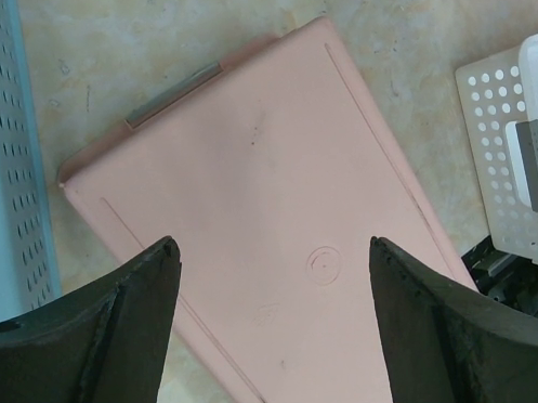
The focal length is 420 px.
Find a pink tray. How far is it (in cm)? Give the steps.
Pixel: (273, 171)
Opposite edges: (176, 327), (420, 189)
Size in pixels = sqrt((420 - 176)**2 + (327 - 189)**2) = 280 px
True size ~ 18.8 cm
Depth = focal length * true size / size in pixels = 420 * 18.8 / 280 = 28.2 cm
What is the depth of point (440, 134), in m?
0.41
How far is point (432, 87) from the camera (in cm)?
40.3
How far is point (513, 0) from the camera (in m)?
0.43
